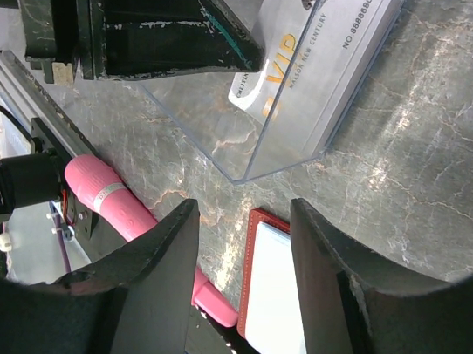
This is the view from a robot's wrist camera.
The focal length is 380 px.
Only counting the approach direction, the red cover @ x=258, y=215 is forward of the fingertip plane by 1.8 inches.
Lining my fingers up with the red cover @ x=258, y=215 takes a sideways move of 0.3 inches right.
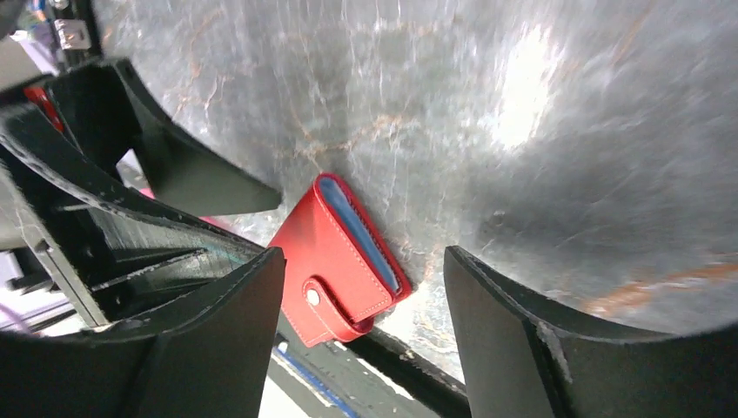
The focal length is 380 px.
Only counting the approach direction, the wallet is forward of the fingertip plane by 0.6 inches.
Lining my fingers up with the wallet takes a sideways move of 0.4 inches left.
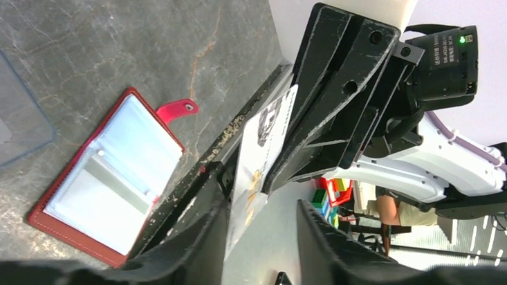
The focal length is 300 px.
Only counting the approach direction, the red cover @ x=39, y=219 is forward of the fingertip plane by 1.5 inches.
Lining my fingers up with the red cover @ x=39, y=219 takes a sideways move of 7.0 inches left.
